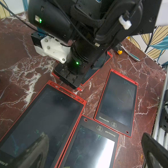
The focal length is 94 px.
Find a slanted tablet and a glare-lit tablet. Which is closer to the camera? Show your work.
Slanted tablet: at (117, 96), depth: about 37.4 cm
Glare-lit tablet: at (91, 146), depth: about 27.3 cm
Depths: 27.3 < 37.4
Answer: glare-lit tablet
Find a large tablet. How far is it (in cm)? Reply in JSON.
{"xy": [42, 116], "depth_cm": 26.7}
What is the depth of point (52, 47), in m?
0.223
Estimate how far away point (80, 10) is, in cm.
11.9
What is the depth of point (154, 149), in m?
0.074
